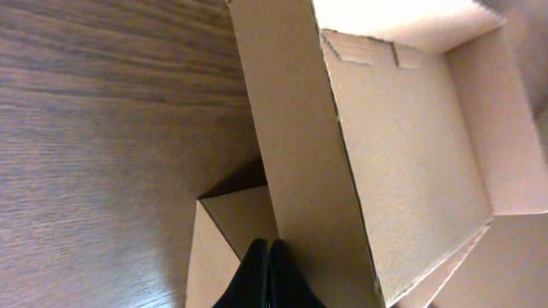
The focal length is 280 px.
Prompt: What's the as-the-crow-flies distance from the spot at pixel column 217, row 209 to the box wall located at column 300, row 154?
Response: My estimate is 8.4 cm.

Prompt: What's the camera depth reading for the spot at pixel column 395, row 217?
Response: Around 13.3 cm.

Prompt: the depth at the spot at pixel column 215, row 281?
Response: Around 14.7 cm.

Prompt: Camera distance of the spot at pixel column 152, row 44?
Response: I'd estimate 10.7 cm.

